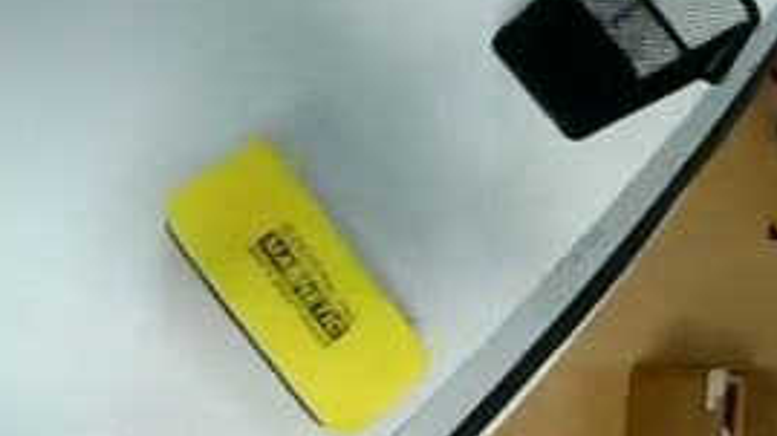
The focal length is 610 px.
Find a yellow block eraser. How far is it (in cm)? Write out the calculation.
Location: (249, 226)
Endpoints: (208, 172), (389, 411)
Apparent size = sqrt((389 - 208)^2 + (411 - 172)^2) = 300 px
Physical size ≈ 10.9 cm
Distance = focal length * physical size / apparent size = 610 * 10.9 / 300 = 22.2 cm
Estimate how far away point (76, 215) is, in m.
0.205
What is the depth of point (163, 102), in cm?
22.9
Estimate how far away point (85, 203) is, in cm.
20.8
